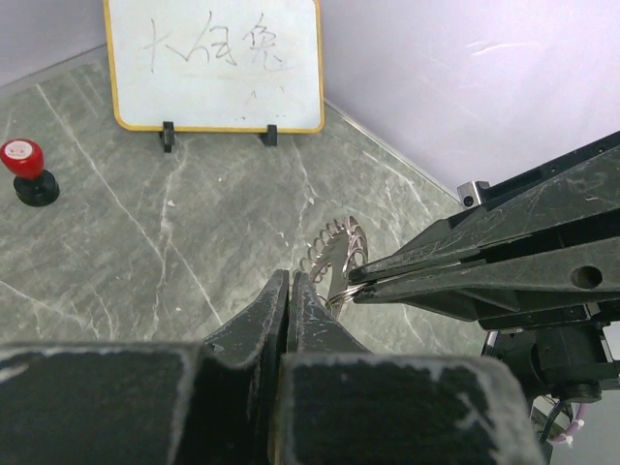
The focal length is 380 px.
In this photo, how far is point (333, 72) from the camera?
0.692 meters

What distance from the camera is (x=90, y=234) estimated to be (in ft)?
1.417

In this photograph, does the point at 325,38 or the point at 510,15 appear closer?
the point at 510,15

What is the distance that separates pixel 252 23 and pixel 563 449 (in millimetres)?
713

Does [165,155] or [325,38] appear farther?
[325,38]

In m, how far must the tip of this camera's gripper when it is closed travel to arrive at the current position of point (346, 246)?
0.028

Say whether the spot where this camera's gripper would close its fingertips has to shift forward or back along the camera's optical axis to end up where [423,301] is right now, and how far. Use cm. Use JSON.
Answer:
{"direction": "forward", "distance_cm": 2.0}

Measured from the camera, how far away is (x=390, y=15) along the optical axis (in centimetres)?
58.1

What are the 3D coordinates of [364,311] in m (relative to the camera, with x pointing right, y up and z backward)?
(0.073, -0.100, -0.495)

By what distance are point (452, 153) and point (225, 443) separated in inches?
27.48

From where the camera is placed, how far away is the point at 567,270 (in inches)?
5.18

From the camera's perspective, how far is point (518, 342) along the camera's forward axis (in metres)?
0.518

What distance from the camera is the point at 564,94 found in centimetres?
52.6

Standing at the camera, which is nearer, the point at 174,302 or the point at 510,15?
the point at 174,302

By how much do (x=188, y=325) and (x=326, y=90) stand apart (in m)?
0.515

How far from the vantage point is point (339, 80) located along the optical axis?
0.697m

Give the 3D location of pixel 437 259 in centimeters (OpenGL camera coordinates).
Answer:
(4.8, -0.9, -14.2)

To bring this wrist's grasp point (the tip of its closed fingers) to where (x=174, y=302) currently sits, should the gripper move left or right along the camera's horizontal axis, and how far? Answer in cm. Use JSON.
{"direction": "left", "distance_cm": 15.2}

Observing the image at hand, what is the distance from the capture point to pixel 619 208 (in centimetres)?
12.8

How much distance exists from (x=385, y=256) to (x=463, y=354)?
178 mm

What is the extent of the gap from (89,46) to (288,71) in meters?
0.310

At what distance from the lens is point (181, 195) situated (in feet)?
1.623

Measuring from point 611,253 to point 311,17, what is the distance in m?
0.572

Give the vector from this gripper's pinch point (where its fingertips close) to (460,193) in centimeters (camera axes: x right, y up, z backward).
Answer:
(8.1, 4.1, -5.5)

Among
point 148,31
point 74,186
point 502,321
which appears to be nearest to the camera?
point 502,321

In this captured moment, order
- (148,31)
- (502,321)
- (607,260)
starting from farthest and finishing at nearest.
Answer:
(148,31) > (502,321) > (607,260)

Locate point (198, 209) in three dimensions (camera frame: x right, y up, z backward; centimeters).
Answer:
(-14.4, 3.3, -49.2)
